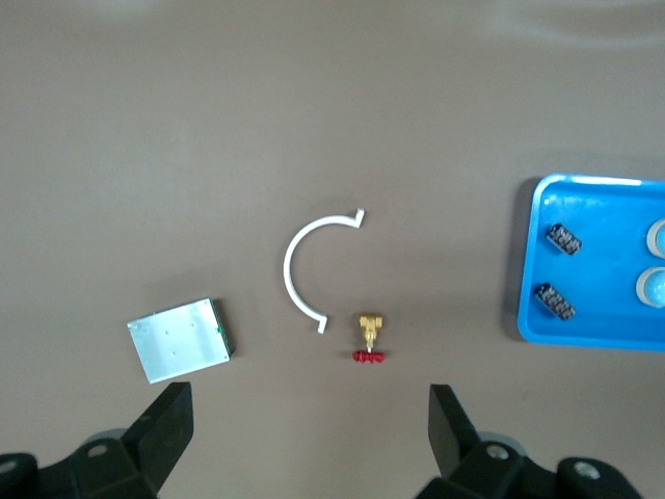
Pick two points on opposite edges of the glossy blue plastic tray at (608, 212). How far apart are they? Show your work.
True size ≈ 25.9 cm
Edges: (590, 345), (600, 177)
Size in the image = √((600 - 590)² + (345 - 177)²) = 168 px
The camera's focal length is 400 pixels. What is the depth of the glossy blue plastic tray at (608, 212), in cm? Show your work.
Distance = focal length · true size / size in the image = 400 · 25.9 / 168 = 61.7 cm
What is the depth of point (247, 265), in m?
0.630
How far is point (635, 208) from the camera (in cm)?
63.5
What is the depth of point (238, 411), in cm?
65.3
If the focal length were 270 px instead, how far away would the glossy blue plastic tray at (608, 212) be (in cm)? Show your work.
Distance = focal length · true size / size in the image = 270 · 25.9 / 168 = 41.6 cm
